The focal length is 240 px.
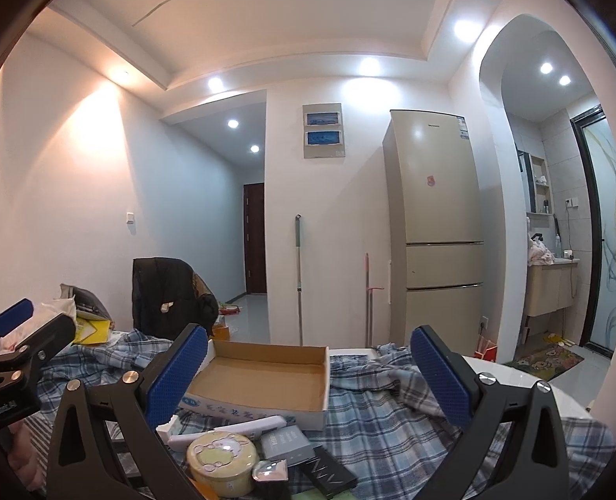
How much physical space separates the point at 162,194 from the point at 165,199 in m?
0.078

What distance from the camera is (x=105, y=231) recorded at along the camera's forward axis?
4.761ft

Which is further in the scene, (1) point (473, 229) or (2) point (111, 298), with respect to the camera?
(2) point (111, 298)

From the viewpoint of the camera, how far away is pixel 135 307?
4.300ft

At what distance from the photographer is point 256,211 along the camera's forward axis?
4.587m

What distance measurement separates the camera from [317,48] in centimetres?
144.4

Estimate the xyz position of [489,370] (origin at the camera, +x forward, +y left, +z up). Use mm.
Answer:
(319, -347, -227)

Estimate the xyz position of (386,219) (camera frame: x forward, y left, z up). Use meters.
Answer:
(1.718, -0.583, 0.226)

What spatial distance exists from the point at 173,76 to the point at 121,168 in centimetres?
100.5

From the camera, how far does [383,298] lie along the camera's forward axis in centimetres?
170.7

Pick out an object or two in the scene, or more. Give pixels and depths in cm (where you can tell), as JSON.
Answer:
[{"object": "round yellow tin", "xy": [222, 461]}, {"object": "champagne fridge", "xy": [434, 226], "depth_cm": 121.1}]

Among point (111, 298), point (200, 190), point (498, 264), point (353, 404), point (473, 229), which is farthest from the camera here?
point (200, 190)

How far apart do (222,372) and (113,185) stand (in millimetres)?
2029

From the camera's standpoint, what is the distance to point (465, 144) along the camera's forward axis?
45.47 inches

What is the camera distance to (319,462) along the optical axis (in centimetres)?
17.4

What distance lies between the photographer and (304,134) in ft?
5.901

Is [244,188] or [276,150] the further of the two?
[244,188]

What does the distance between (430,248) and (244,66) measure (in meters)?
1.988
